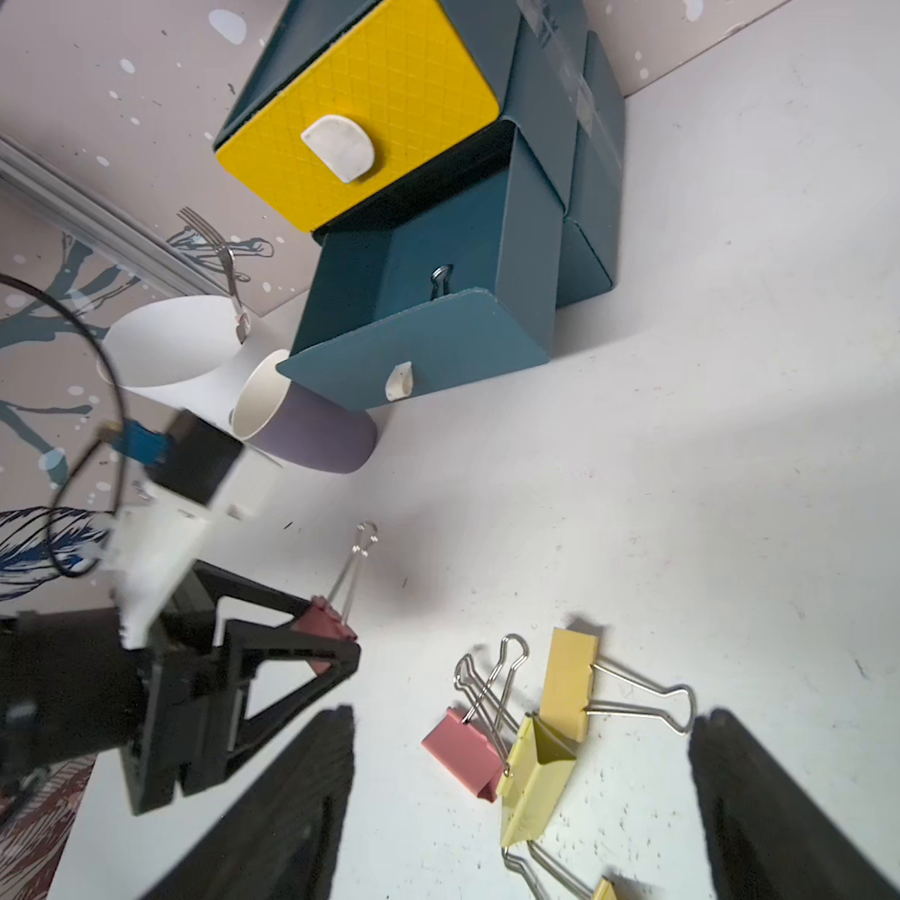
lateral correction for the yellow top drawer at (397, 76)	left
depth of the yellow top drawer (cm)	26.6
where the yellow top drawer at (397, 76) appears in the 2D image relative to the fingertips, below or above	above
